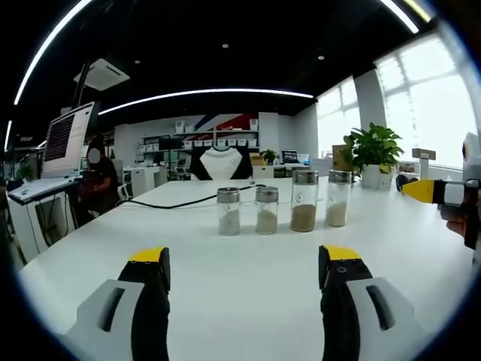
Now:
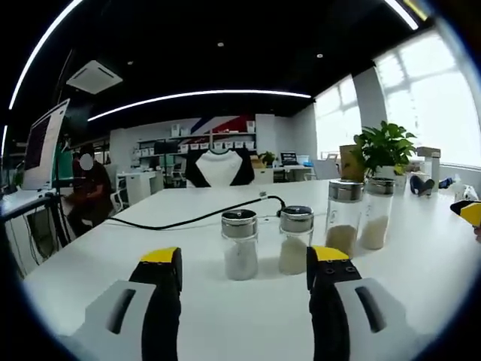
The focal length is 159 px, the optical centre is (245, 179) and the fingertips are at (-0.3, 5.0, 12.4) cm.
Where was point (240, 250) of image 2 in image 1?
[228, 214]
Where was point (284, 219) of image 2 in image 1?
[258, 193]
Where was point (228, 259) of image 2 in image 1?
[220, 222]
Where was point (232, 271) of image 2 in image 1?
[223, 229]
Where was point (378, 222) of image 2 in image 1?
[339, 205]
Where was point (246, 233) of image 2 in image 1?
[233, 200]
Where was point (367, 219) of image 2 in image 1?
[332, 203]
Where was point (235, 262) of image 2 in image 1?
[224, 222]
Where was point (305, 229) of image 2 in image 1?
[273, 201]
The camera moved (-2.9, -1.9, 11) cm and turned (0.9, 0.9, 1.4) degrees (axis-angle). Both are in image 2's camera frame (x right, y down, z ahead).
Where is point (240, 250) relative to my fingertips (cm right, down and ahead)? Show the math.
In image 1: (228, 214)
Lens distortion: too large to triangulate
Depth ≈ 17.9 cm
Right of the camera ≈ -0.5 cm
Down from the camera ≈ 8.6 cm
Offset = (right, down, depth) - fingertips = (-0.5, 8.6, 17.9) - (-0.3, 5.0, 12.4) = (-0.2, 3.6, 5.5) cm
Between the fingers? no
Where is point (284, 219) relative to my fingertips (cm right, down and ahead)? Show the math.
In image 1: (258, 193)
Lens distortion: too large to triangulate
Depth ≈ 19.0 cm
Right of the camera ≈ 4.9 cm
Down from the camera ≈ 5.0 cm
Offset = (right, down, depth) - fingertips = (4.9, 5.0, 19.0) - (-0.3, 5.0, 12.4) = (5.2, 0.0, 6.6) cm
Between the fingers? no
